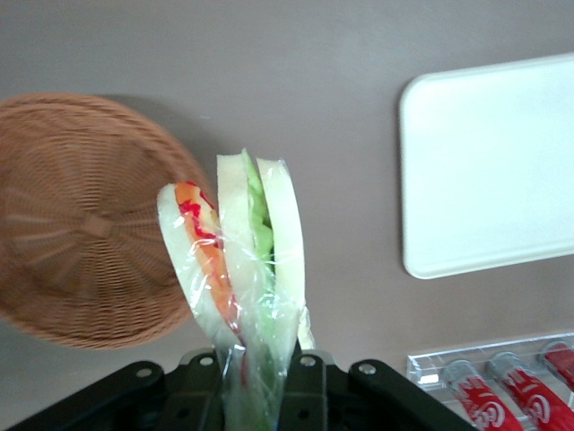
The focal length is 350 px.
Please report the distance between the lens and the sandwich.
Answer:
4.9 inches.
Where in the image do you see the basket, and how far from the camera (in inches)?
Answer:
(77, 220), 15.9 inches
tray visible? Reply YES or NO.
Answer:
YES.
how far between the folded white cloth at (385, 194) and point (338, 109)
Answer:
No folded white cloth in view.
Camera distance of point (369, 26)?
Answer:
14.9 inches.
